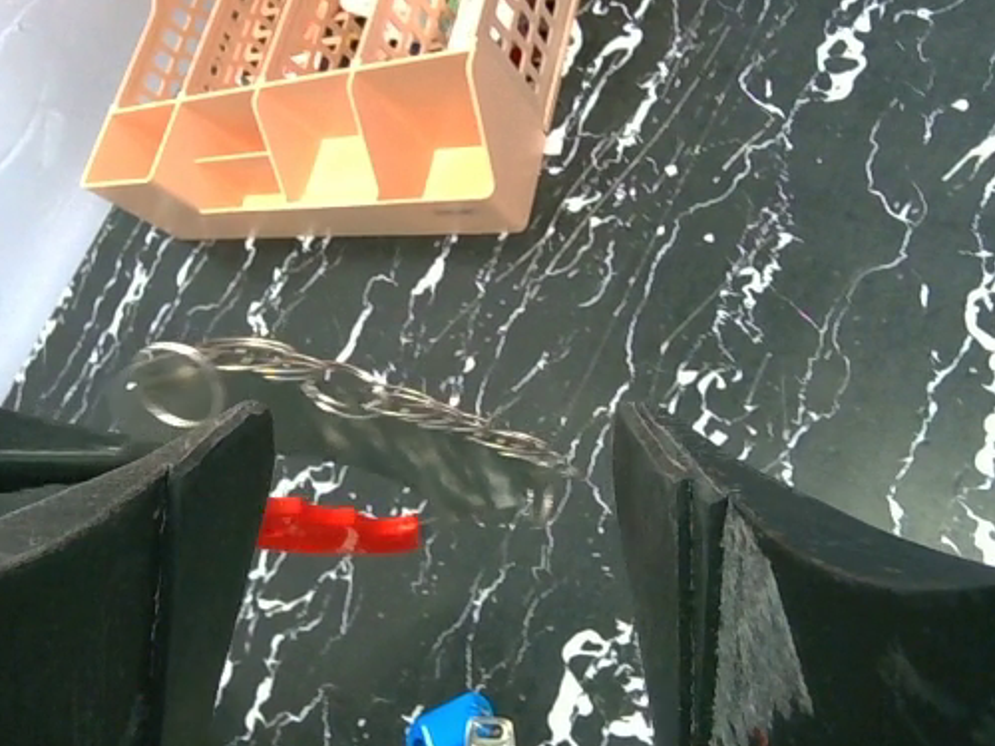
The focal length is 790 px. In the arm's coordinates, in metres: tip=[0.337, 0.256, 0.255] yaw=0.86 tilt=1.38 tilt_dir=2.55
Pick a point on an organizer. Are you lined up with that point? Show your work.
Organizer: at (271, 114)
Going straight down, the gripper lands at: (743, 583)
Offset right in the image ≈ -0.224 m
Offset up in the image ≈ 0.294 m
Image right, in the arm's axes = (cos(yaw), sin(yaw)) = (cos(0.86), sin(0.86)) = (0.652, 0.758)
Image up, in the arm's axes = (-sin(yaw), cos(yaw)) = (-0.758, 0.652)
Move = offset right × image right + offset up × image up = -0.224 × (0.652, 0.758) + 0.294 × (-0.758, 0.652) = (-0.369, 0.022) m
Target = tip + move = (0.337, 0.256) + (-0.369, 0.022) = (-0.032, 0.278) m
Length of the move = √((-0.369)² + 0.022²) = 0.370 m
Lined up (within 0.02 m)? 0.370 ≥ 0.02, so no
